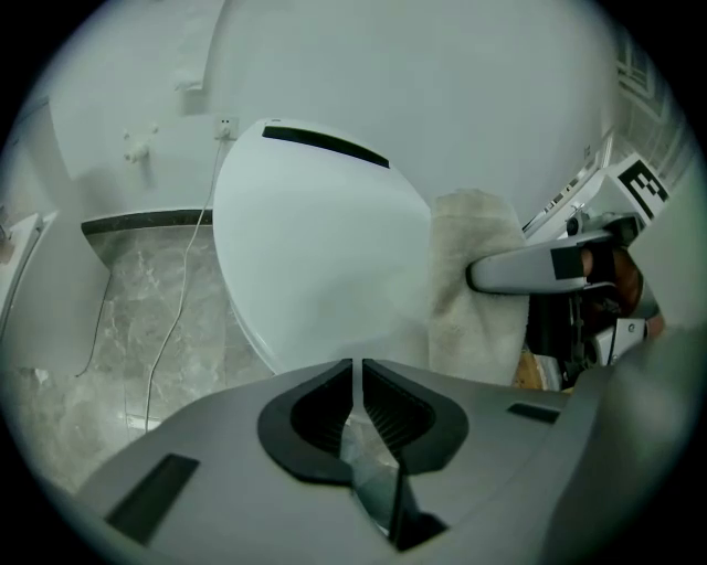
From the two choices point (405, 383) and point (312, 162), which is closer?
point (405, 383)

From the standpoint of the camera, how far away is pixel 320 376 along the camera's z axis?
0.082 meters

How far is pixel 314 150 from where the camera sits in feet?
0.868

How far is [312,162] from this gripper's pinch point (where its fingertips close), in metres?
0.302

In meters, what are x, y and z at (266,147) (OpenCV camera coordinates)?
(-0.146, -0.227, 0.216)

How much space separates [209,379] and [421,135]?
117.9 cm

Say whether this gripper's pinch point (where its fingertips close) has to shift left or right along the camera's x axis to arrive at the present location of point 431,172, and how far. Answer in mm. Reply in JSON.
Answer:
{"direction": "right", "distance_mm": 377}

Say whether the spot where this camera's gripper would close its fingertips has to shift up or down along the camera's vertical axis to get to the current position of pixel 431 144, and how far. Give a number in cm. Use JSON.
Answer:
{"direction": "up", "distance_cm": 65.7}

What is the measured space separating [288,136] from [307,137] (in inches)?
1.46

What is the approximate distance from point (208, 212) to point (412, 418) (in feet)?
3.025

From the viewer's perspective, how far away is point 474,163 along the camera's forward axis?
646mm

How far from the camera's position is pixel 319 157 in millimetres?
262

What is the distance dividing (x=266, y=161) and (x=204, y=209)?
64.1cm

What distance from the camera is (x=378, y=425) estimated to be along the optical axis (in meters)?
0.088

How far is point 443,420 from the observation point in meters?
0.045

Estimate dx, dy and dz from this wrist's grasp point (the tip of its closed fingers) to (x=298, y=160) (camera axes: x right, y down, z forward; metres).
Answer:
(-0.099, -0.255, 0.123)

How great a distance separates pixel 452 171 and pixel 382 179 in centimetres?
67.7

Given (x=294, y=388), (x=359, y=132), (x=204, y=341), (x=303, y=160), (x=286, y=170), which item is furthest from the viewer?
(x=359, y=132)

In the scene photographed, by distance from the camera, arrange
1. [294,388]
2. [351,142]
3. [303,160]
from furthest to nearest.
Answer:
[351,142] > [303,160] > [294,388]

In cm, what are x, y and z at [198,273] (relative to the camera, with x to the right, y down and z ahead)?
(-60.4, -3.4, 50.9)

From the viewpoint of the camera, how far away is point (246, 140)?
208 millimetres

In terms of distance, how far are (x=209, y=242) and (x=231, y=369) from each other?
537 mm

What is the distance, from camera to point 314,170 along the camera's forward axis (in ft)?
0.782

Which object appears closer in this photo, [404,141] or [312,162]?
[312,162]

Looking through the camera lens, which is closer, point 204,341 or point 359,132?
point 204,341

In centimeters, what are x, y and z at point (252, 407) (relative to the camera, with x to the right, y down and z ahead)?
(-4.1, 5.1, 5.2)

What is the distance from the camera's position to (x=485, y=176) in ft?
2.293
